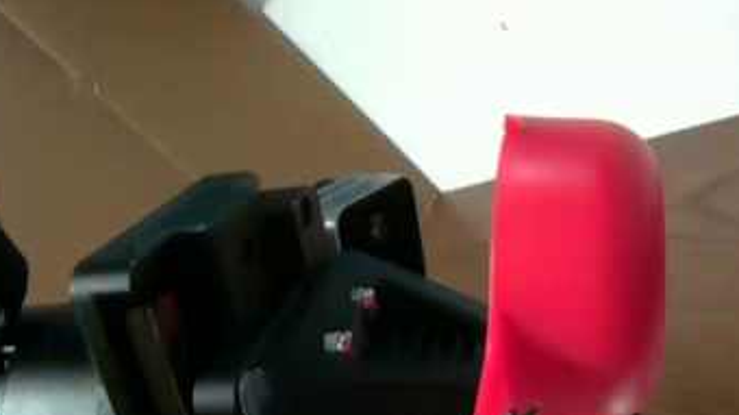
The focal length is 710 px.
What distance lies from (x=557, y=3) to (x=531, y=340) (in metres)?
0.57

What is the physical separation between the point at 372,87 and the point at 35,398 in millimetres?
802

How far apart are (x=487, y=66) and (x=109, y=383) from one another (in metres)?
0.65

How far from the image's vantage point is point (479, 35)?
2.346 ft

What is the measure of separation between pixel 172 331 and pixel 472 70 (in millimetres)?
664

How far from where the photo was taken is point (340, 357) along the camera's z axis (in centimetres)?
14.0

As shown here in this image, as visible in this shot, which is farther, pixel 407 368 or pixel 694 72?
pixel 694 72

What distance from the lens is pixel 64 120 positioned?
2.763 ft

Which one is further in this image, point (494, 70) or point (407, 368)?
point (494, 70)

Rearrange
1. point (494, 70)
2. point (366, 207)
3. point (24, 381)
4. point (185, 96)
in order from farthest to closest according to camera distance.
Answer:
point (185, 96) > point (494, 70) > point (366, 207) > point (24, 381)

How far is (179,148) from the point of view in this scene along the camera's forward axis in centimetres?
89.3

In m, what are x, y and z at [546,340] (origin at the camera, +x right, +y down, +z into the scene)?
(0.026, 0.019, 0.099)

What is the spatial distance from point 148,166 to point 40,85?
141 millimetres

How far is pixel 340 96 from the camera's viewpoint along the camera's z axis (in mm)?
984

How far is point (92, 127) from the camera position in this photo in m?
0.85

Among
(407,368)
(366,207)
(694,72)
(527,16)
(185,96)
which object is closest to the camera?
(407,368)

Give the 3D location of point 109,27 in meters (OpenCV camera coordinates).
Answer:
(-0.298, -0.209, 0.869)

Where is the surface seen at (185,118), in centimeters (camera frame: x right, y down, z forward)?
(-22.0, -10.8, 89.9)

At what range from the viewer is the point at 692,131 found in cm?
60.6

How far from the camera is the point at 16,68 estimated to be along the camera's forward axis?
2.710 ft

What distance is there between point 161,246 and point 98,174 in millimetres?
764

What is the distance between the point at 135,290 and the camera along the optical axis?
0.433ft
